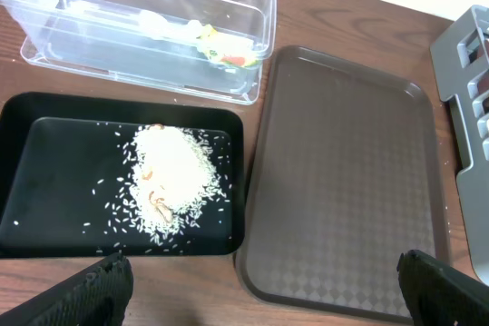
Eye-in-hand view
[request] Is the black tray at (54, 153) beyond where the jaws end up after a 18 cm advance along their pointing direction? (Y/N)
[reply] Y
[request] Is the black tray at (54, 153) right of the gripper or left of it?
[reply] left
